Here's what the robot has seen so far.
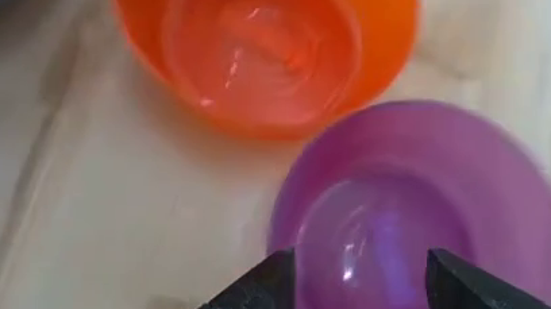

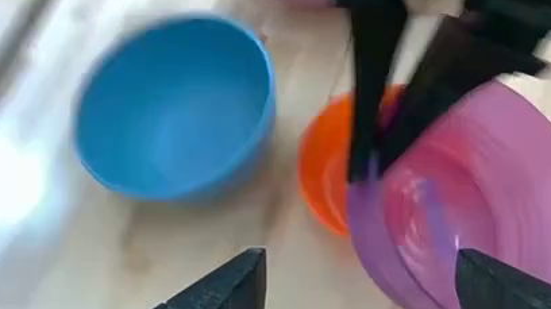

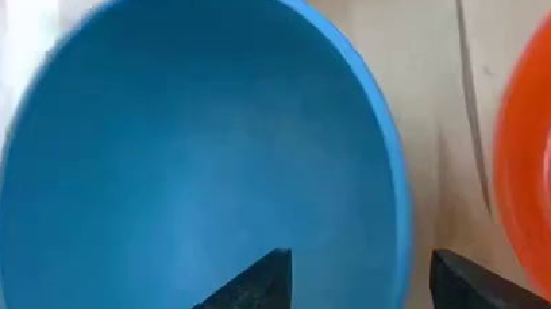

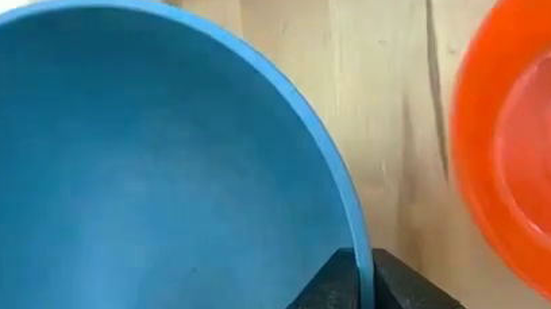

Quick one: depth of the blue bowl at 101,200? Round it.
15 centimetres.

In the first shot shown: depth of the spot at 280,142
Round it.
20 centimetres.

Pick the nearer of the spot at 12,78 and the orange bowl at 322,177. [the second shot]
The orange bowl at 322,177.

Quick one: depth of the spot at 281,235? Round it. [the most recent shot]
13 centimetres.

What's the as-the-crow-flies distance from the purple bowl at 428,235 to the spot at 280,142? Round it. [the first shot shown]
8 centimetres.

